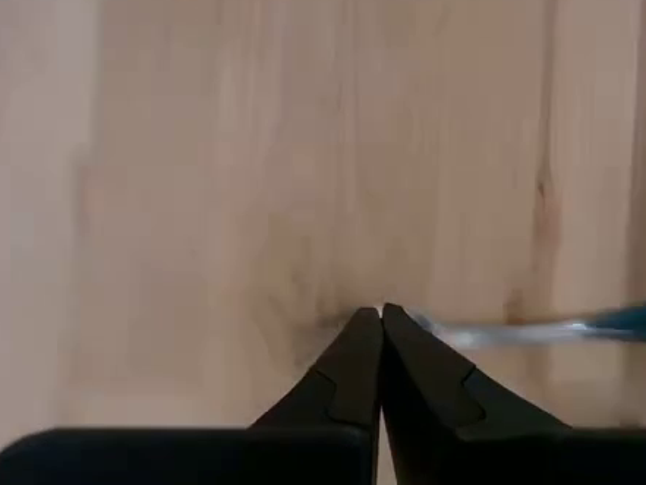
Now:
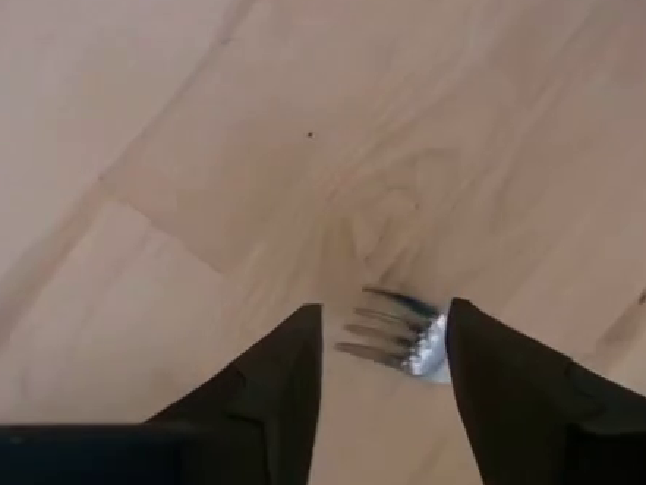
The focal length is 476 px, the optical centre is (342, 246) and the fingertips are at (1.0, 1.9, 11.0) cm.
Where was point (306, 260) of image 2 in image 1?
[251, 337]
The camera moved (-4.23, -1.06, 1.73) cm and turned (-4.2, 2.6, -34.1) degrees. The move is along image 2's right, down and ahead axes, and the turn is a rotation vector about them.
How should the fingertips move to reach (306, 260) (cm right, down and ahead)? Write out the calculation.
In image 1: (251, 337)
Lens distortion: small
Without the rotation = (251, 337) rotated by (4.2, -2.6, 34.1) degrees = (205, 231)
Shift in x = 205 − 306 = -101 px
Pixels from centre = 205 − 342 = -137 px
Depth = (focal length × move right − pixels from centre × move ahead) / shift = (476 × (-4.23) − (-137) × 1.73) / (-101) = (-2013.48 − (-237.01)) / (-101) = -1776.47 / (-101) = 17.6 cm
Right of the camera = (x − centre x) × depth / focal length = (306 − 342) × 17.6 / 476 = -1.3 cm
Down from the camera = (y − centre y) × depth / focal length = (260 − 246) × 17.6 / 476 = 0.5 cm
Offset = (right, down, depth) − fingertips = (-1.3, 0.5, 17.6) − (1.0, 1.9, 11.0) = (-2.3, -1.4, 6.6) cm
Would closing now pinch that exact spot? no
